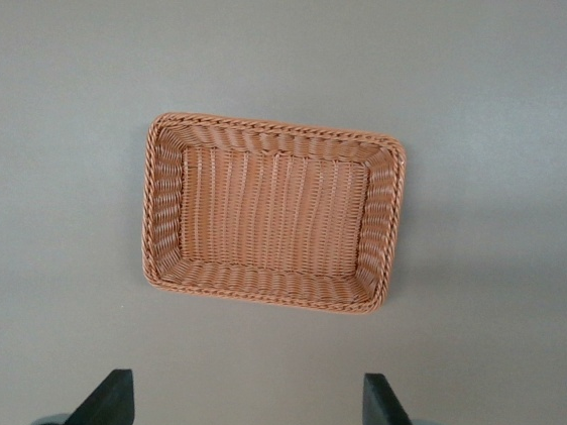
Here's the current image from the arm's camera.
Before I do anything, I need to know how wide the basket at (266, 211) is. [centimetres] 24.5 cm.
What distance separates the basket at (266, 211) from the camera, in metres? 0.587 m.
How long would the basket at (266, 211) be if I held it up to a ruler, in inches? 13.5 in.
